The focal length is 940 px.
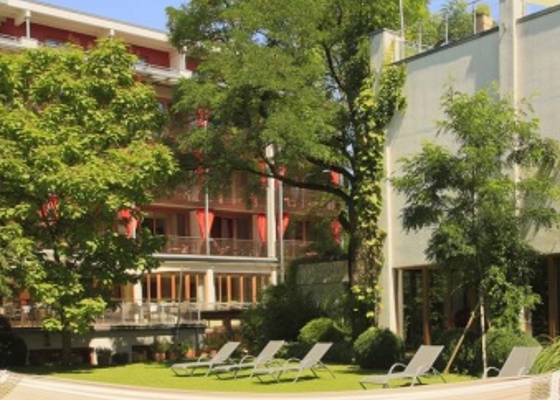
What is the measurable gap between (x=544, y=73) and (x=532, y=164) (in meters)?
1.70

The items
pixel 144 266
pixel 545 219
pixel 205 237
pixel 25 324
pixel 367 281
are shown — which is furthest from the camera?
pixel 205 237

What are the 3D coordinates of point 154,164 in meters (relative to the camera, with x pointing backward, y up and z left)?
(-23.56, 0.90, 3.14)

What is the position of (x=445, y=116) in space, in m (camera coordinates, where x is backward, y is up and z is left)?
(-18.69, 1.68, -3.32)

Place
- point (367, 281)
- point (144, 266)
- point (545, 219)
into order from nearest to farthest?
point (545, 219) < point (367, 281) < point (144, 266)

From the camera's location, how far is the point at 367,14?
22.6m

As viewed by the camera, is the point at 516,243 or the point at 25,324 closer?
the point at 516,243

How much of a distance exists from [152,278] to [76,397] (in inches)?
1337

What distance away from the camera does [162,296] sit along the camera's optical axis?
38247 mm

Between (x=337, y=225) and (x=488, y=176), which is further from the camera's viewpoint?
(x=337, y=225)

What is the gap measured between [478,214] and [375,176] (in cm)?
481

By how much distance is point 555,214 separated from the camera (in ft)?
50.6

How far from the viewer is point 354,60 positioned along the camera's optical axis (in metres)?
22.2

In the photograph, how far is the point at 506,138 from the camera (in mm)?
15758

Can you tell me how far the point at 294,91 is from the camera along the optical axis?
21.8 meters

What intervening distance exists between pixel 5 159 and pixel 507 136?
12.1 m

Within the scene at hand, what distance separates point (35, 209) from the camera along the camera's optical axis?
23.1 meters

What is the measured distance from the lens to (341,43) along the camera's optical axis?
23.3m

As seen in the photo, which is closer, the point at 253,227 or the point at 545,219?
the point at 545,219

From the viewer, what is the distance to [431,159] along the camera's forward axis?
15.6 metres

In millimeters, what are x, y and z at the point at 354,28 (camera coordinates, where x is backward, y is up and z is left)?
(-22921, 4208, -1831)

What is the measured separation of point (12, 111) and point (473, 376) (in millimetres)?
13460

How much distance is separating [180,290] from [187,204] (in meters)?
3.82
